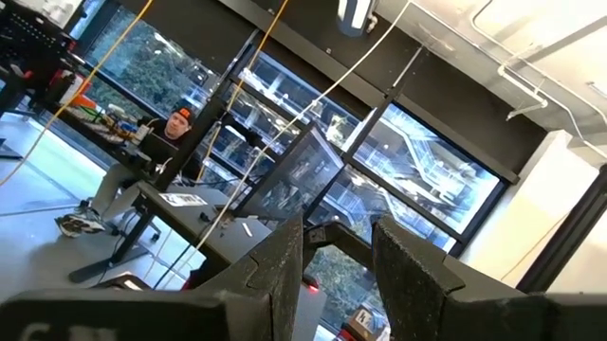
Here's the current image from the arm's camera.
From the camera's viewpoint, the farther of the spot at pixel (107,270) and the spot at pixel (536,77) is the spot at pixel (536,77).
In camera coordinates, the spot at pixel (436,200) has a depth of 3.40 m.
Relative to the camera, the spot at pixel (468,252) sits at a depth of 3.21 m.
Comparing the spot at pixel (48,174) and the spot at pixel (555,260), the more distant object is the spot at pixel (48,174).
Measured in 3D, the distance from the spot at pixel (107,270) to the spot at pixel (48,174) is 1.29 m.
The depth of the spot at pixel (188,75) is 3.34 m.
